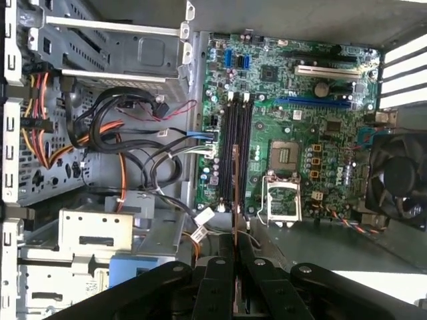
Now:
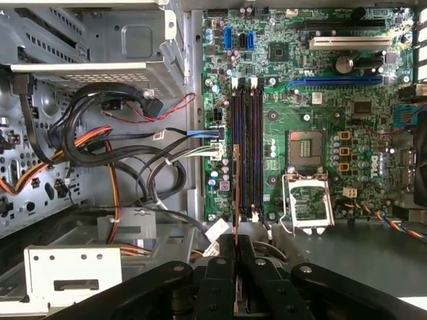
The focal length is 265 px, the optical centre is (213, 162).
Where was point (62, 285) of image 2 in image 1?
[85, 240]
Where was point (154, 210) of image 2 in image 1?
[154, 194]
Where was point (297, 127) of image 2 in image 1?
[278, 137]
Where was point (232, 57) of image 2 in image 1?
[230, 74]
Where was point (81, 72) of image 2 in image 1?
[112, 79]
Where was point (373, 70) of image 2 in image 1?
[344, 97]
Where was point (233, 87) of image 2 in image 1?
[229, 99]
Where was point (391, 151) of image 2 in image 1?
[354, 164]
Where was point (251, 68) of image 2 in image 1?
[245, 84]
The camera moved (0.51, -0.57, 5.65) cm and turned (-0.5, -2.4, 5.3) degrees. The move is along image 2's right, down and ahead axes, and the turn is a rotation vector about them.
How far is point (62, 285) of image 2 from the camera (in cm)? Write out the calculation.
In image 1: (85, 240)
Lens distortion: small
With the camera's turn undone = (85, 240) rotated by (0.5, 2.4, -5.3) degrees = (106, 247)
Disparity in x = 106 - 62 = 44 px
Pixels from centre = 106 - 213 = -107 px
Depth = (focal length * move right - pixels from centre * move ahead) / disparity = (265 * 0.51 - (-107) * 5.65) / 44 = (135.15 - (-604.55)) / 44 = 739.7 / 44 = 16.8 cm
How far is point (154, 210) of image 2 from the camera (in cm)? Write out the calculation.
In image 1: (154, 194)
Lens distortion: small
With the camera's turn undone = (154, 194) rotated by (0.5, 2.4, -5.3) degrees = (169, 196)
Disparity in x = 169 - 154 = 15 px
Pixels from centre = 169 - 213 = -44 px
Depth = (focal length * move right - pixels from centre * move ahead) / disparity = (265 * 0.51 - (-44) * 5.65) / 15 = (135.15 - (-248.6)) / 15 = 383.75 / 15 = 25.6 cm
